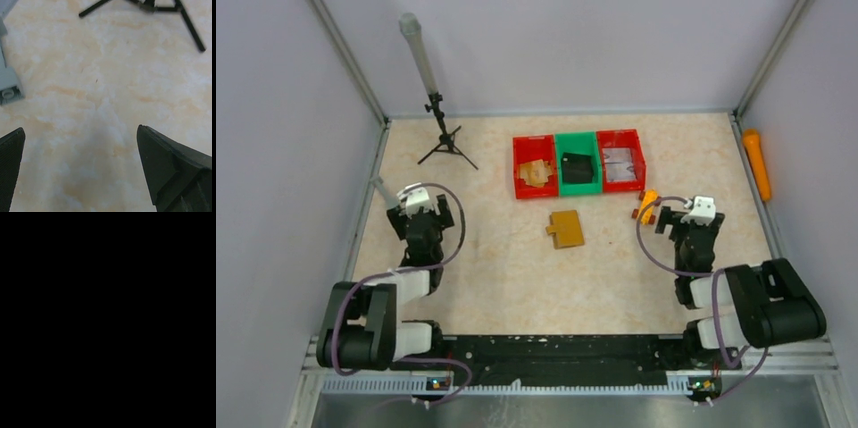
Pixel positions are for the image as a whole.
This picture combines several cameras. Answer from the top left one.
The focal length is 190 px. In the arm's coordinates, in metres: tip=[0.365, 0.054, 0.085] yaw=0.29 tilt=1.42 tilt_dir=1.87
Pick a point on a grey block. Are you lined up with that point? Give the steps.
Grey block: at (1, 75)
Going straight down, the gripper lands at: (85, 155)
Gap right in the image ≈ -0.094 m
Gap up in the image ≈ 0.082 m
Image right, in the arm's axes = (cos(yaw), sin(yaw)) = (cos(0.29), sin(0.29)) = (0.958, 0.286)
Image up, in the arm's axes = (-sin(yaw), cos(yaw)) = (-0.286, 0.958)
Move = gap right * image right + gap up * image up = -0.094 * (0.958, 0.286) + 0.082 * (-0.286, 0.958) = (-0.114, 0.052) m
Target = tip + move = (0.365, 0.054) + (-0.114, 0.052) = (0.251, 0.106) m
Distance to move = sqrt((-0.114)^2 + 0.052^2) = 0.125 m
Lined up (within 0.02 m)? 0.125 >= 0.02, so no
